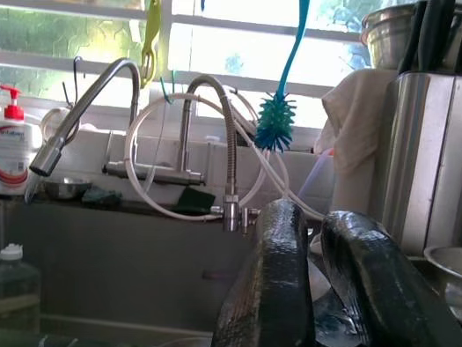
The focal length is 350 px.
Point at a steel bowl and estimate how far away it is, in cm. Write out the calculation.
Position in the image: (61, 188)
Edge pixels: (44, 188), (88, 188)
Size in pixels = 88 − 44 = 44 px
Physical size ≈ 7.5 cm
Depth = focal length × physical size / size in pixels = 350 × 7.5 / 44 = 59.7 cm
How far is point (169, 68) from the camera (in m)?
0.656
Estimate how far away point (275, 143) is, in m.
0.520
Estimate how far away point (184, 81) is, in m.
0.650
